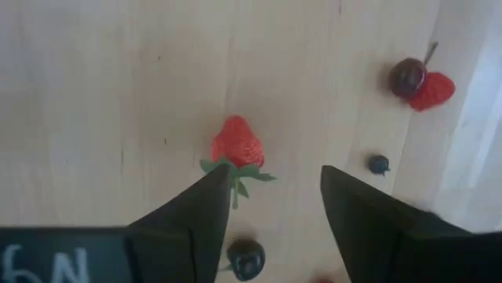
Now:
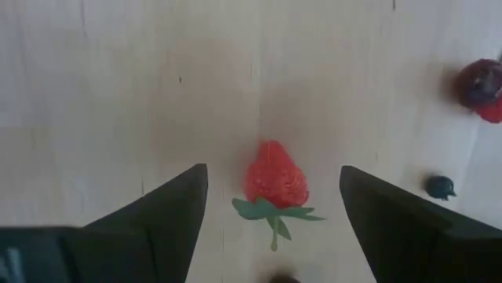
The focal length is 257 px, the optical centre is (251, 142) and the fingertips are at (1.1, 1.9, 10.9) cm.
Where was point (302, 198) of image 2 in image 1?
[258, 160]
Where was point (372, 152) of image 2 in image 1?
[322, 133]
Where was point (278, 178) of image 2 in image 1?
[238, 143]
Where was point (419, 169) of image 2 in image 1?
[361, 149]
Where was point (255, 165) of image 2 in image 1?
[220, 135]
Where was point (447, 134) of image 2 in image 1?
[384, 121]
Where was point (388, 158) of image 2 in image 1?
[335, 139]
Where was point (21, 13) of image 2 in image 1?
out of view
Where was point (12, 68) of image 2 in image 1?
[12, 42]
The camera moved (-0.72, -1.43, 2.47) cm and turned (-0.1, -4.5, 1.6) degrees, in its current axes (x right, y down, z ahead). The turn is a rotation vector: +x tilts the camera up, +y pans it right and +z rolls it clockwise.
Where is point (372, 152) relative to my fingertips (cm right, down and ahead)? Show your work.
In image 1: (322, 133)
Lens distortion: small
With the camera's turn undone = (322, 133) rotated by (0.1, 4.5, -1.6) degrees = (344, 130)
Parallax in x = 344 - 372 = -28 px
Pixels from centre = 344 - 251 = 93 px
Depth = (focal length * move right - pixels from centre * move ahead) / parallax = (257 * (-0.72) - 93 * 2.47) / (-28) = (-185.04 - 229.71) / (-28) = -414.75 / (-28) = 14.8 cm
Right of the camera = (x - centre x) * depth / focal length = (372 - 251) * 14.8 / 257 = 7.0 cm
Down from the camera = (y - centre y) * depth / focal length = (152 - 142) * 14.8 / 257 = 0.6 cm
From the fingertips = (right, down, depth) - fingertips = (7.0, 0.6, 14.8) - (1.1, 1.9, 10.9) = (5.9, -1.3, 3.9) cm
If I closed now, would that point be between the fingertips? no
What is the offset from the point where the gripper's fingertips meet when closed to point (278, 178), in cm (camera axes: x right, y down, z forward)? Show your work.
In image 1: (238, 143)
Lens distortion: small
With the camera's turn undone = (238, 143) rotated by (0.1, 4.5, -1.6) degrees = (258, 143)
Parallax in y = 143 - 178 = -35 px
Pixels from centre = 143 - 142 = 1 px
Depth = (focal length * move down - pixels from centre * move ahead) / parallax = (257 * (-1.43) - 1 * 2.47) / (-35) = (-367.51 - 2.47) / (-35) = -369.98 / (-35) = 10.6 cm
Right of the camera = (x - centre x) * depth / focal length = (278 - 251) * 10.6 / 257 = 1.1 cm
Down from the camera = (y - centre y) * depth / focal length = (178 - 142) * 10.6 / 257 = 1.5 cm
From the fingertips = (right, down, depth) - fingertips = (1.1, 1.5, 10.6) - (1.1, 1.9, 10.9) = (0.0, -0.4, -0.3) cm
If I closed now, would that point be between the fingertips? yes
